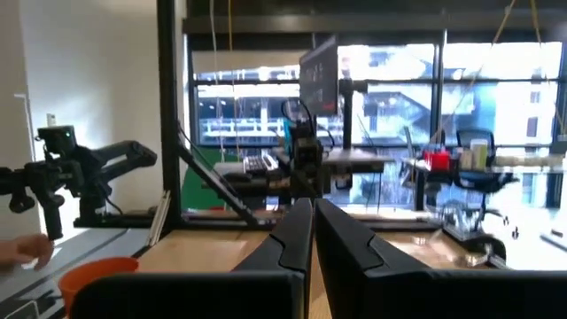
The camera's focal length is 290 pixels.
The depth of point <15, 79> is 199 cm.
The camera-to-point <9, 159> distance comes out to 197 cm.
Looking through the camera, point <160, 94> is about 72 cm away.
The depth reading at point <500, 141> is 344 cm.
